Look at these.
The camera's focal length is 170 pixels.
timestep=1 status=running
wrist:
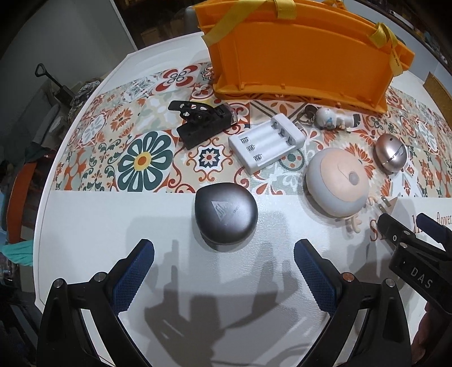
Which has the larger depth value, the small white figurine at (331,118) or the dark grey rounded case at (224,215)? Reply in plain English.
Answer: Looks like the small white figurine.
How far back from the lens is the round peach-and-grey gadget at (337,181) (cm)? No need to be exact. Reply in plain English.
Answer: 13 cm.
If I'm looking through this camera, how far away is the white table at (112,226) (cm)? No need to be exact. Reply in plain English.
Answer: Approximately 18 cm.
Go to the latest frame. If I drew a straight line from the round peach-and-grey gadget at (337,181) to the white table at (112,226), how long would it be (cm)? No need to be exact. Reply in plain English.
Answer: ~25 cm
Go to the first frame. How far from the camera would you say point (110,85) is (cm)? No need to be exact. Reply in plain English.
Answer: 35 cm, roughly.
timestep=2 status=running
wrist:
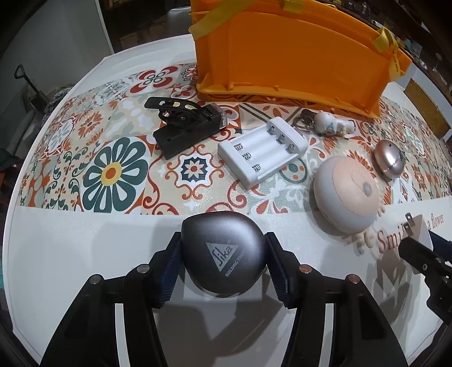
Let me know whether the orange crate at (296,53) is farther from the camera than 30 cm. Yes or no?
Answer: No
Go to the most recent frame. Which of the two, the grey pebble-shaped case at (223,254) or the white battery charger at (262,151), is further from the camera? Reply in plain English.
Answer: Probably the white battery charger.
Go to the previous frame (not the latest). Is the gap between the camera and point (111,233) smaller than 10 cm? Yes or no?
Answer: No
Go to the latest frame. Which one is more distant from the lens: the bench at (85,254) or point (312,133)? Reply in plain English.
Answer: I'd go with point (312,133).
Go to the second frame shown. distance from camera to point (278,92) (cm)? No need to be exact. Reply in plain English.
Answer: 18 cm.
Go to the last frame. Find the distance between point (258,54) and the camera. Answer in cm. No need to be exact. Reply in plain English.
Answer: Looks like 14 cm.
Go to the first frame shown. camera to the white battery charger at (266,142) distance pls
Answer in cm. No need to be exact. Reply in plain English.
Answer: Roughly 18 cm.
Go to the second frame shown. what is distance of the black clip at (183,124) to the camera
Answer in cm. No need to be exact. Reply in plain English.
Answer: That's 14 cm.
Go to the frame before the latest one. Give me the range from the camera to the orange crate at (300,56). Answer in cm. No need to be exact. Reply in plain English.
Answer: Approximately 15 cm.
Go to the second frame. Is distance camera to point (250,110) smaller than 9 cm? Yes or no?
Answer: No
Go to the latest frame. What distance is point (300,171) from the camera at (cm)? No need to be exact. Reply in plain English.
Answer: That's 15 cm.
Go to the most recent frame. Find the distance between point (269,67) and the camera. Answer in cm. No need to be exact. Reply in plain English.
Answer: The camera is 16 cm from point (269,67).
